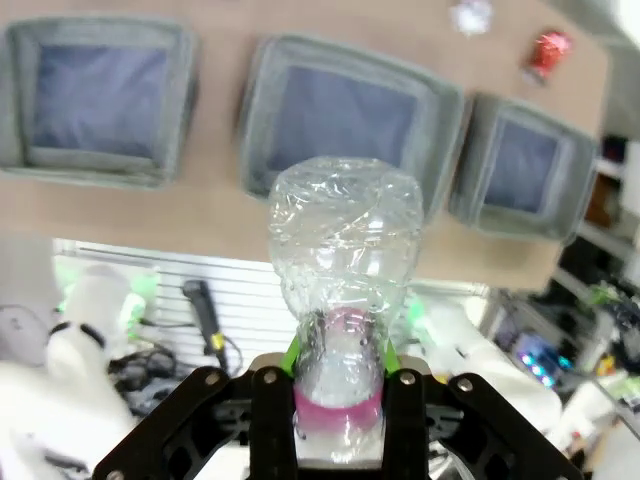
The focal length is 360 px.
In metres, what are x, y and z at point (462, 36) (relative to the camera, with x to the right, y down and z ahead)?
(0.253, -0.358, 0.508)

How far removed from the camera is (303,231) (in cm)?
11.8

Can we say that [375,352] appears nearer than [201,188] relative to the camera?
Yes

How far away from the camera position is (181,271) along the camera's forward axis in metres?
0.689

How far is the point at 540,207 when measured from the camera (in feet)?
2.066

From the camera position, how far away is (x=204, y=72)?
18.19 inches

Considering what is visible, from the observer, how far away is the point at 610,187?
1281 mm

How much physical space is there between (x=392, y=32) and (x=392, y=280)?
53.2 cm

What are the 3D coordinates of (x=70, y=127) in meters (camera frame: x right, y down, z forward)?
(-0.346, -0.171, 0.416)

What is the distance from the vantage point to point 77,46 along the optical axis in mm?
368

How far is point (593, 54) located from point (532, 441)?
2.848ft

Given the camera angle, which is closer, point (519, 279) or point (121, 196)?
point (121, 196)

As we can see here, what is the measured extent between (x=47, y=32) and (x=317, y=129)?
44.2cm

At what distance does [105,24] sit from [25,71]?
143 millimetres

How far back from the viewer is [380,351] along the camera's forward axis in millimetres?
117

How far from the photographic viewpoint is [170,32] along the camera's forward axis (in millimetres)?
405

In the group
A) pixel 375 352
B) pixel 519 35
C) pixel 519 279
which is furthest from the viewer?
pixel 519 279

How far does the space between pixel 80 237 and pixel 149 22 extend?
33.4 centimetres

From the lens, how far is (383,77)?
0.491 meters

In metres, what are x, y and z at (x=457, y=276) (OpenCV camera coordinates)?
(0.271, 0.054, 0.647)

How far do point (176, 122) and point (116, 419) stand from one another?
41.0cm

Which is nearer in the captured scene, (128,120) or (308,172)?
(308,172)

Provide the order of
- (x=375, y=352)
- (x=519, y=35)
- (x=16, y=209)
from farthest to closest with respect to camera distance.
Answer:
(x=519, y=35)
(x=16, y=209)
(x=375, y=352)
